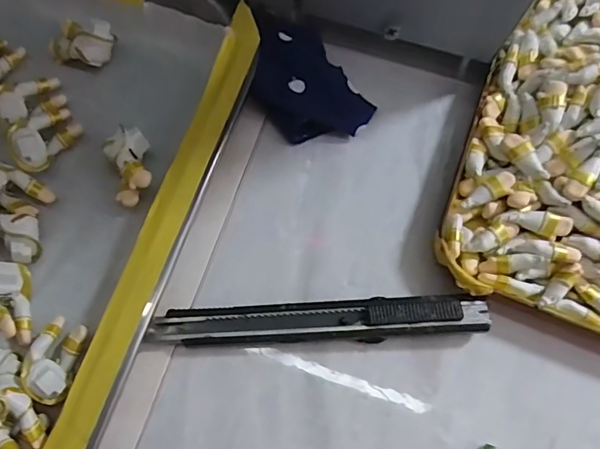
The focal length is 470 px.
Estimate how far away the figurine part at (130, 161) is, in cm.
19.6
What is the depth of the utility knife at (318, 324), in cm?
18.4
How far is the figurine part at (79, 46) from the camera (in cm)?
21.4
